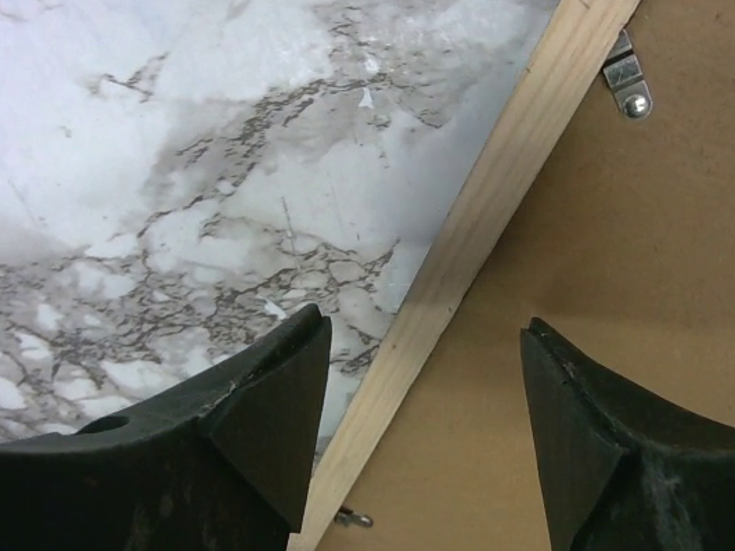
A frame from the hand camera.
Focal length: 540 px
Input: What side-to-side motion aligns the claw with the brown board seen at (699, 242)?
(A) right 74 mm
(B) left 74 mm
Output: A
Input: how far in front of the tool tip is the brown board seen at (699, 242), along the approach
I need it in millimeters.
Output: 15 mm.
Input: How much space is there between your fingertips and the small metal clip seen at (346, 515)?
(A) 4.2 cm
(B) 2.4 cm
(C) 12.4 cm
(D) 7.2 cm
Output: C
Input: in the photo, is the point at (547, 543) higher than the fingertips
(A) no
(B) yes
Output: A
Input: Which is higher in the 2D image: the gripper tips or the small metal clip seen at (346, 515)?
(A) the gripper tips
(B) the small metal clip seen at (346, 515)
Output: A
